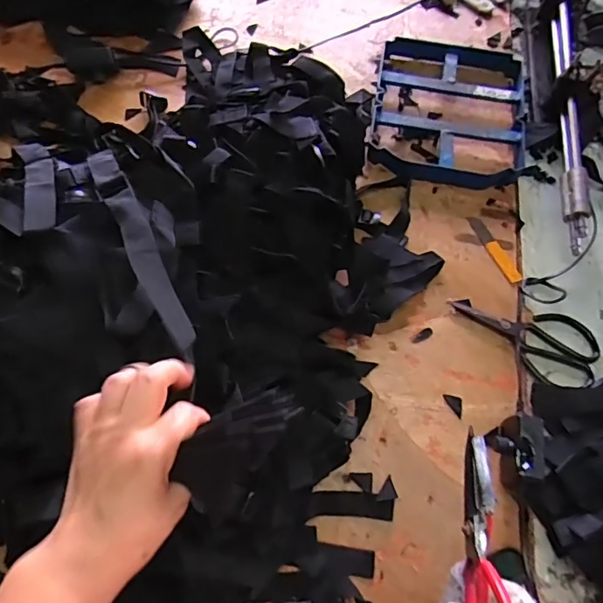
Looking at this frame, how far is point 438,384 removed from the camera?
60.5cm

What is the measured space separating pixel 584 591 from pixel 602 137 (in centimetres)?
60.3

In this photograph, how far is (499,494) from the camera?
56.0 centimetres

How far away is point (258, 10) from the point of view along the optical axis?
0.857 meters

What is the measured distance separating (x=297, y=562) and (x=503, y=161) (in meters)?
0.599

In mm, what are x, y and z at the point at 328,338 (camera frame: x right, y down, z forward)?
(33, 46, 627)

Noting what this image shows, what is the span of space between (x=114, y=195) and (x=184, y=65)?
0.413 meters

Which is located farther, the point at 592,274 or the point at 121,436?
the point at 592,274

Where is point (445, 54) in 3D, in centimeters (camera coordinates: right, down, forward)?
(22.2, -38.2, 77.9)

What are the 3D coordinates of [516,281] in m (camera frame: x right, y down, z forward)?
(0.278, -0.025, 0.654)

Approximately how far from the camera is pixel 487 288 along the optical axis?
65.8 cm

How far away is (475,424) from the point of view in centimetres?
59.2

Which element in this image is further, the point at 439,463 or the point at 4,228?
the point at 439,463

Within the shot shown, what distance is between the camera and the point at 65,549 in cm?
28.9

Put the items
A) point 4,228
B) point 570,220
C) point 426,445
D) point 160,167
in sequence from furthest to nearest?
point 570,220 > point 426,445 > point 160,167 > point 4,228

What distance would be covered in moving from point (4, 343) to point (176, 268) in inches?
6.44

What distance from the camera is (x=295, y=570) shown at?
522 mm

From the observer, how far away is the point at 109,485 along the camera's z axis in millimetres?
296

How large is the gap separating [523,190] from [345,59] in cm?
34.9

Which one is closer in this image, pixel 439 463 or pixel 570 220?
pixel 439 463

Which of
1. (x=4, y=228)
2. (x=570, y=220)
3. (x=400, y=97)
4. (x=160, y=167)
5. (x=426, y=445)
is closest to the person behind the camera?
(x=4, y=228)

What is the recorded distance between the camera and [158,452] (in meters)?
0.306

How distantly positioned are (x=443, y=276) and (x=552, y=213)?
0.176 metres
